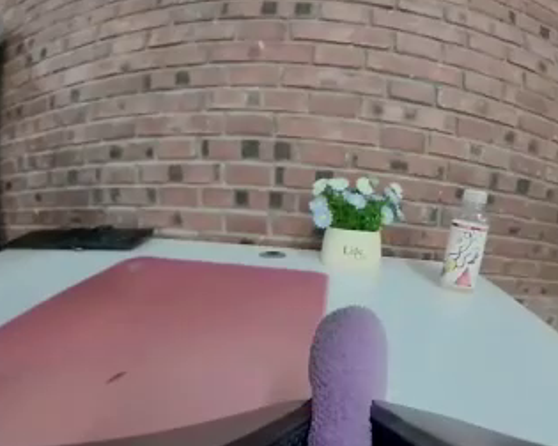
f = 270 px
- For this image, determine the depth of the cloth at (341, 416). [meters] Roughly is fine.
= 0.07
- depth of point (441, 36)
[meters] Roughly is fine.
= 0.53
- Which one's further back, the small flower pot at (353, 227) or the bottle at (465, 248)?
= small flower pot
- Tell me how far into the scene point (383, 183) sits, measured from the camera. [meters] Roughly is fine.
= 0.61
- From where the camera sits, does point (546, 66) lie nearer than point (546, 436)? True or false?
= false
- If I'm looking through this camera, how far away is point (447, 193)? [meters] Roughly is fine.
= 0.58
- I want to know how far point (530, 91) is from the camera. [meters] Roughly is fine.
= 0.50
